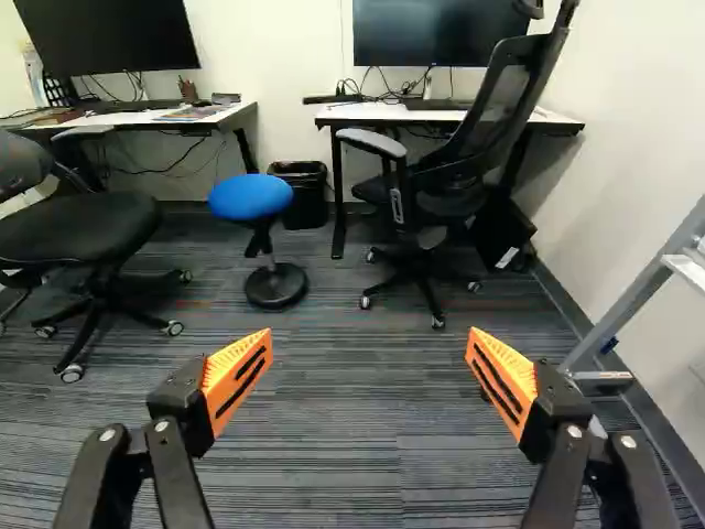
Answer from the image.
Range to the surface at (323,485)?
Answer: 78.7 cm.
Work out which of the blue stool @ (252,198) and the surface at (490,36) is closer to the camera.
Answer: I'd say the blue stool @ (252,198).
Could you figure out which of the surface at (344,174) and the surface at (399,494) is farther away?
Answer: The surface at (344,174) is deeper.
